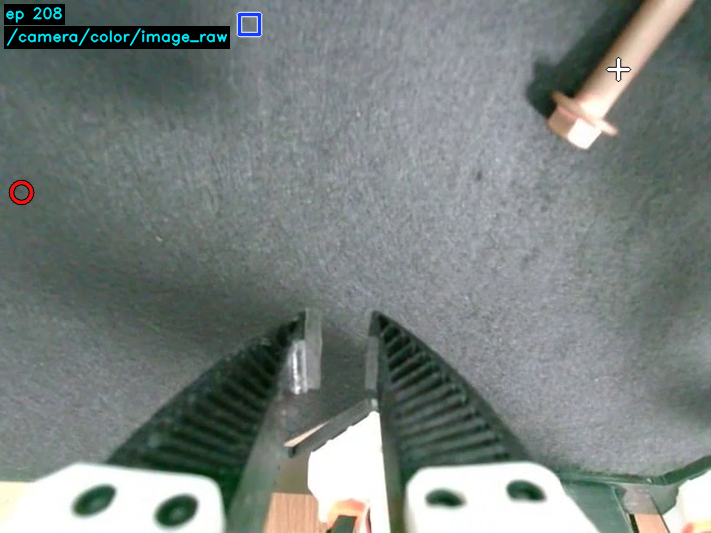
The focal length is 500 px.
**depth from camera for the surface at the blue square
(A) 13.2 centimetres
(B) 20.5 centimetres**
A

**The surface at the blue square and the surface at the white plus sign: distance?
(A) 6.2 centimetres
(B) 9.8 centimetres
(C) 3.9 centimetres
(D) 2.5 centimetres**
B

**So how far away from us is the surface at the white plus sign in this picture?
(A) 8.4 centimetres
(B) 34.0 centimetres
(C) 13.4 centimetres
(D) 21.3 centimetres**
C

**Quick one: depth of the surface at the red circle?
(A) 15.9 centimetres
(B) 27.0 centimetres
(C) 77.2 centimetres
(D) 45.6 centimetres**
A

